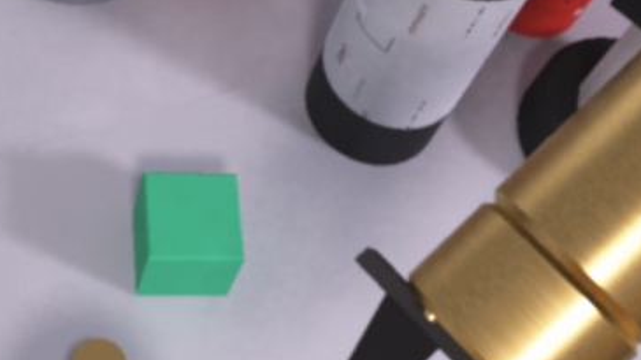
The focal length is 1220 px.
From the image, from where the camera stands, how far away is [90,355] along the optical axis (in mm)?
567

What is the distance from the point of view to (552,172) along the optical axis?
0.351 m

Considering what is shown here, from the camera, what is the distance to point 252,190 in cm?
63.5

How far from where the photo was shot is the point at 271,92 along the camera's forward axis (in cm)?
66.7

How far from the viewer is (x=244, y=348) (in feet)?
1.942

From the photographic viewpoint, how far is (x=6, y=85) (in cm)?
62.7
